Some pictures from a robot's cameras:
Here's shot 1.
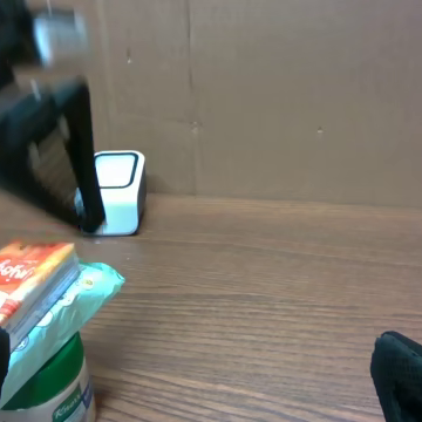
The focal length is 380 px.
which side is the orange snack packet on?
left
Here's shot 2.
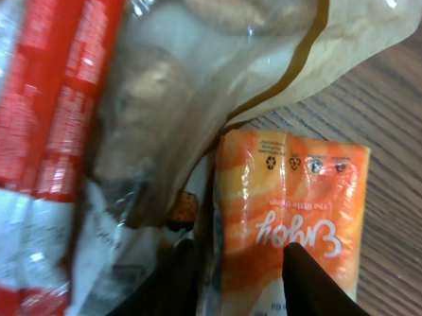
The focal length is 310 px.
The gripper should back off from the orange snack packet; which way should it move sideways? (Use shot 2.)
left
